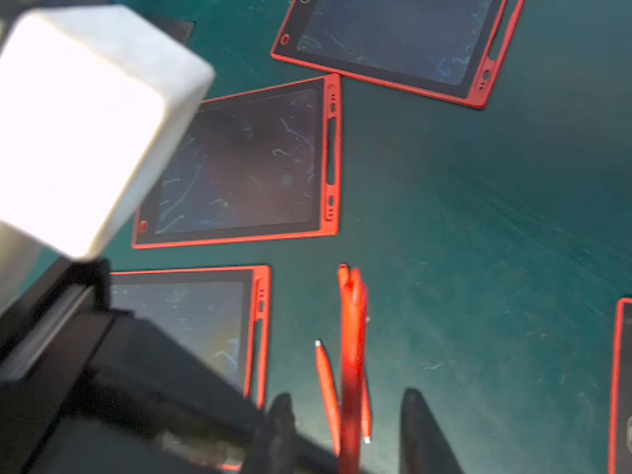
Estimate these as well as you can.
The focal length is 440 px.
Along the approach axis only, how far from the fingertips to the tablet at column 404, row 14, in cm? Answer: 37.3 centimeters
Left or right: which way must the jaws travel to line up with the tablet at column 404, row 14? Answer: Right
